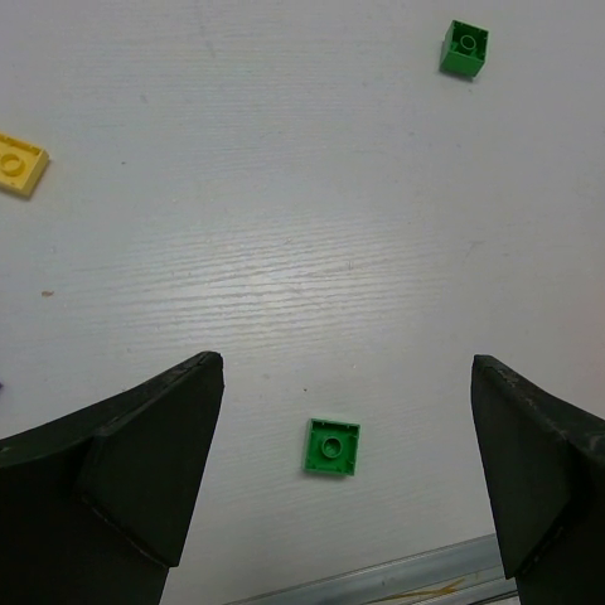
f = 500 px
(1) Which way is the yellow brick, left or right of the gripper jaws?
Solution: Easy: left.
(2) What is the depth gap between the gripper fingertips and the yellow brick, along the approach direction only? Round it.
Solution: About 19 cm.
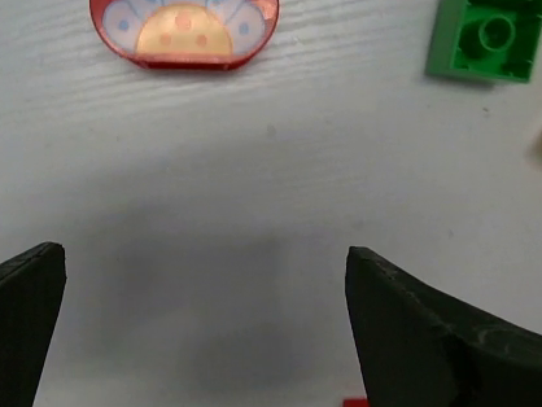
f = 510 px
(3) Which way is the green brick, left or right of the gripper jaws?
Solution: Easy: right.
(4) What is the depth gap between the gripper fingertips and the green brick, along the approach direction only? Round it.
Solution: About 9 cm.
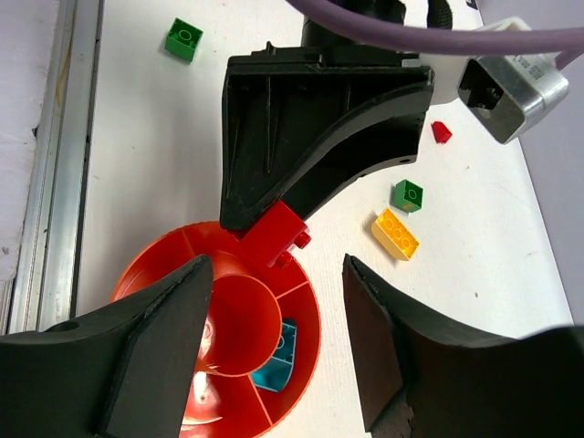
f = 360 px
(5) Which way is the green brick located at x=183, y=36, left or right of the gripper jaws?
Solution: Easy: left.
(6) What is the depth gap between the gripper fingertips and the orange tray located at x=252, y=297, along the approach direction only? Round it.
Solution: About 3 cm.
